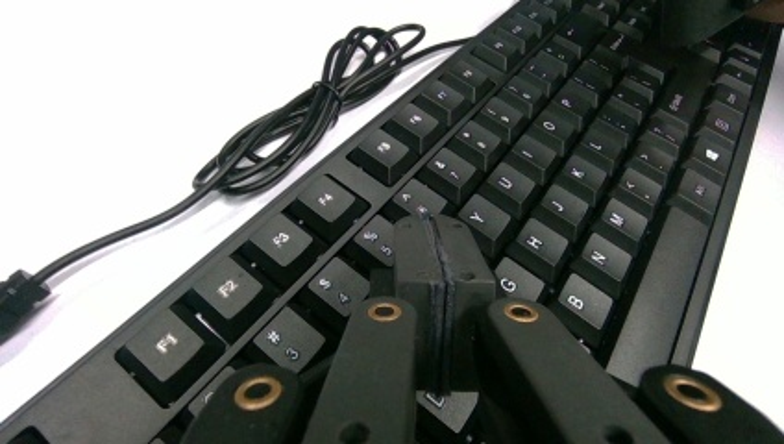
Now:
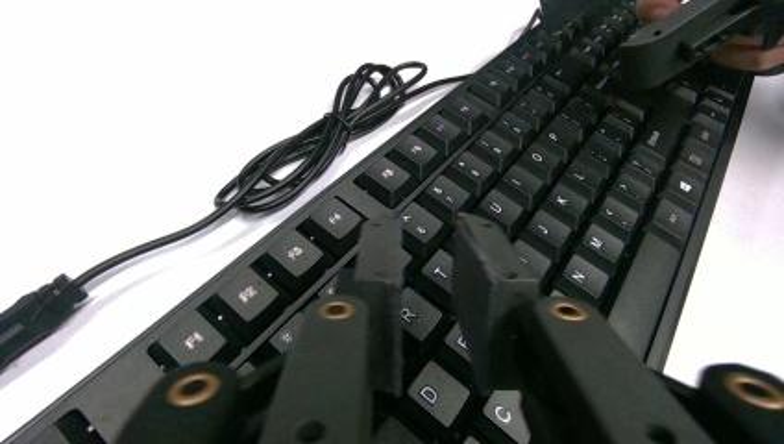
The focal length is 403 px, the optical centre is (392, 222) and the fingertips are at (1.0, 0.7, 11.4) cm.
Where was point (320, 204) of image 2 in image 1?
[309, 183]
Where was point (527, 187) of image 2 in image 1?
[539, 159]
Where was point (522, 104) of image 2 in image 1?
[531, 67]
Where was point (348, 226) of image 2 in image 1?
[341, 208]
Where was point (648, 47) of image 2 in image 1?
out of view
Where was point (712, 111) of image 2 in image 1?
[738, 72]
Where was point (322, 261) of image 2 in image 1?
[312, 248]
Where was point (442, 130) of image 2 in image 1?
[444, 97]
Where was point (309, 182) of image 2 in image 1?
[297, 159]
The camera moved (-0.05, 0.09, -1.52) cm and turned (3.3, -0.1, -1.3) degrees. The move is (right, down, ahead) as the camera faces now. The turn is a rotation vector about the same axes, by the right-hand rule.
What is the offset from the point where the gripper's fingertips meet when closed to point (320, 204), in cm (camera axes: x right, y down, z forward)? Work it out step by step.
Same point in image 1: (309, 183)
Lens distortion: small
Without the rotation = (309, 183) rotated by (-3.3, 0.1, 1.3) degrees = (311, 204)
Shift in x = 311 - 320 = -9 px, too small to triangulate
Depth ≈ 14.4 cm
Right of the camera = (x - centre x) · depth / focal length = (320 - 392) · 14.4 / 403 = -2.6 cm
Down from the camera = (y - centre y) · depth / focal length = (204 - 222) · 14.4 / 403 = -0.6 cm
Offset = (right, down, depth) - fingertips = (-2.6, -0.6, 14.4) - (1.0, 0.7, 11.4) = (-3.6, -1.3, 3.0) cm
Between the fingers? no
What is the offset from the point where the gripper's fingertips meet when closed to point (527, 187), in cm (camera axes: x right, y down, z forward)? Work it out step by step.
Same point in image 1: (539, 159)
Lens distortion: small
Without the rotation = (539, 159) rotated by (-3.3, 0.1, 1.3) degrees = (540, 186)
Shift in x = 540 - 527 = 13 px
Pixels from centre = 540 - 392 = 148 px
Depth = (focal length · move right - pixels from centre · move ahead) / shift = (403 · (-0.05) - 148 · (-1.52)) / 13 = (-20.15 - (-224.96)) / 13 = 204.81 / 13 = 15.8 cm
Right of the camera = (x - centre x) · depth / focal length = (527 - 392) · 15.8 / 403 = 5.3 cm
Down from the camera = (y - centre y) · depth / focal length = (187 - 222) · 15.8 / 403 = -1.4 cm
Offset = (right, down, depth) - fingertips = (5.3, -1.4, 15.8) - (1.0, 0.7, 11.4) = (4.3, -2.1, 4.4) cm
Between the fingers? no
